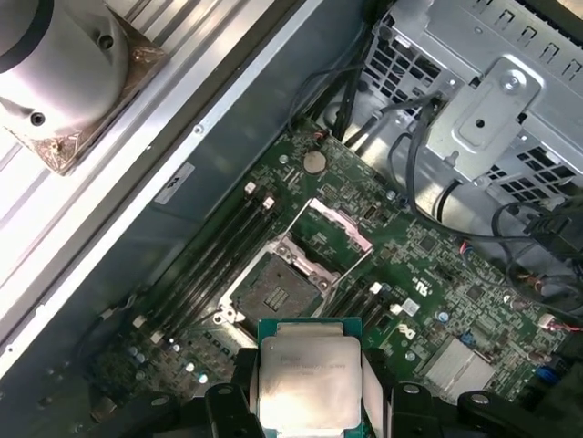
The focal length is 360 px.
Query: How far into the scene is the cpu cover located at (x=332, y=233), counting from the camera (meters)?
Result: About 0.320 meters
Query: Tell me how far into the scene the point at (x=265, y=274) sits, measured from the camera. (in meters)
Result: About 0.315 meters
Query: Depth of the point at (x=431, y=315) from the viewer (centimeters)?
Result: About 31.3 centimeters
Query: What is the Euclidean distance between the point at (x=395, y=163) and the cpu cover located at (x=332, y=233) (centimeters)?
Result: About 9.0 centimeters
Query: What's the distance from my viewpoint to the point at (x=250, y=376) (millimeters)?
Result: About 127 millimeters
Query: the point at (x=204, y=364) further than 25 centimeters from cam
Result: Yes
